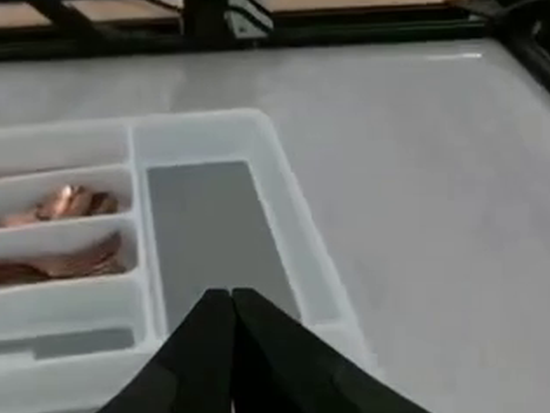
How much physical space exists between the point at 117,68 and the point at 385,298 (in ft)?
1.381

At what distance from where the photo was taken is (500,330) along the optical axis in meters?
0.421

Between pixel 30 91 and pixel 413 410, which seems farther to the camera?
pixel 30 91

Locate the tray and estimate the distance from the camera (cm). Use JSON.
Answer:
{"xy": [211, 225], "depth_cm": 46.8}

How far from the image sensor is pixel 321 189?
51.9 centimetres

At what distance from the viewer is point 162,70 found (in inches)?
25.99

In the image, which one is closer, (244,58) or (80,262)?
(80,262)

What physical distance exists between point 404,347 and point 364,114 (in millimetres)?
286

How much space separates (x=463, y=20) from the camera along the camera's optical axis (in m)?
0.777

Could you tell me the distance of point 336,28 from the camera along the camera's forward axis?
727 millimetres

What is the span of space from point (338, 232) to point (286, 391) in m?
0.413

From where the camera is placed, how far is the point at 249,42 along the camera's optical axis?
2.288 feet

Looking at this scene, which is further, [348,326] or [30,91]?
[30,91]

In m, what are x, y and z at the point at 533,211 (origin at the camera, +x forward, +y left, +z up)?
(0.517, -0.213, -0.005)

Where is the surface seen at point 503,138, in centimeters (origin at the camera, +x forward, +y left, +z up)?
(59.6, -21.9, 6.6)

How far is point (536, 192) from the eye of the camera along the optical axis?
1.762 feet

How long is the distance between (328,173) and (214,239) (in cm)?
13.8

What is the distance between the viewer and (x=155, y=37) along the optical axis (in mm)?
682
